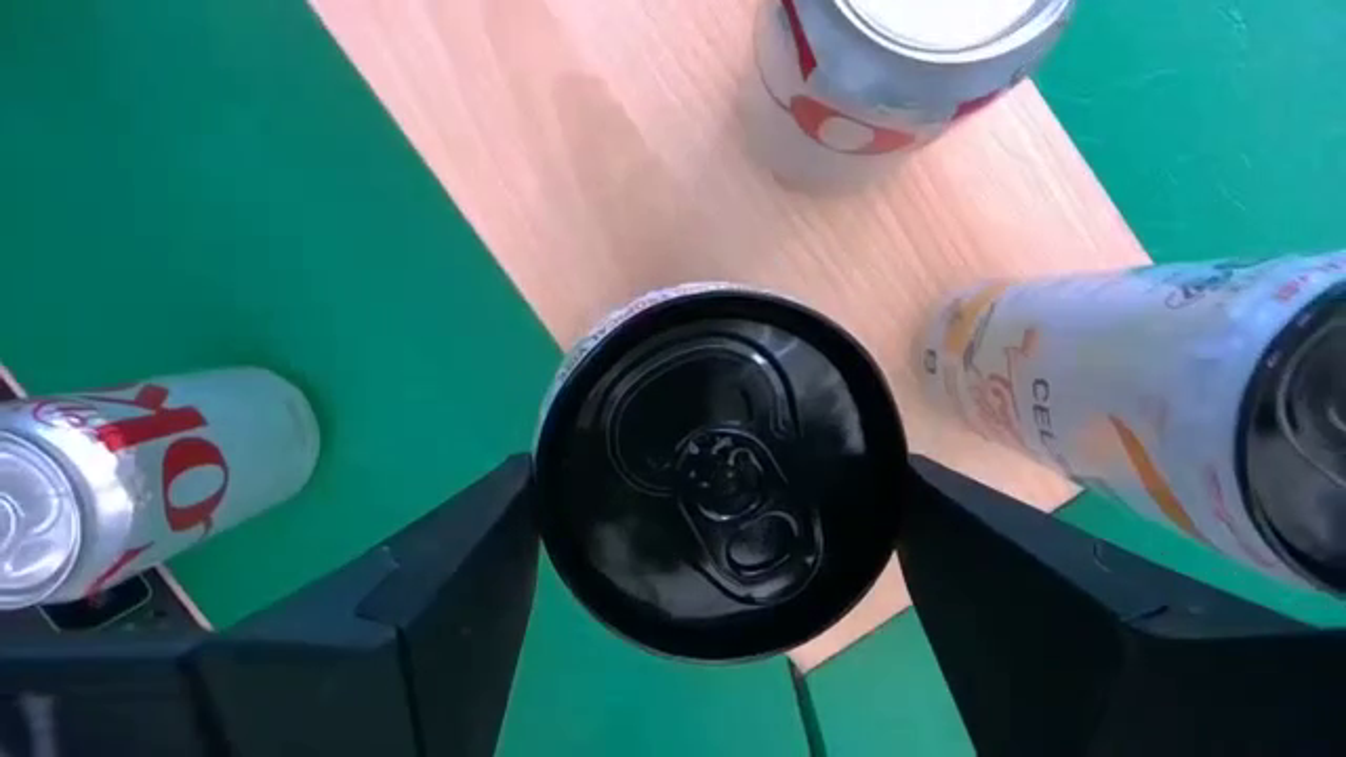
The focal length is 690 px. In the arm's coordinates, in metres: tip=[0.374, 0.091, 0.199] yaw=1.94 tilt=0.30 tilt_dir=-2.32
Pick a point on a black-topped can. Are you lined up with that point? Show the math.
Black-topped can: at (722, 474)
Spot straight below the gripper: (737, 497)
Error right in the image ≈ -0.002 m
Error up in the image ≈ 0.005 m
Image right, in the arm's axes = (cos(yaw), sin(yaw)) = (cos(1.94), sin(1.94)) = (-0.361, 0.933)
Image up, in the arm's axes = (-sin(yaw), cos(yaw)) = (-0.933, -0.361)
Move = error right · image right + error up · image up = -0.002 · (-0.361, 0.933) + 0.005 · (-0.933, -0.361) = (-0.004, -0.004) m
Target = tip + move = (0.374, 0.091) + (-0.004, -0.004) = (0.370, 0.087) m
Length of the move = √((-0.004)² + (-0.004)²) = 0.006 m
Lined up (within 0.02 m)? 0.006 < 0.02, so yes
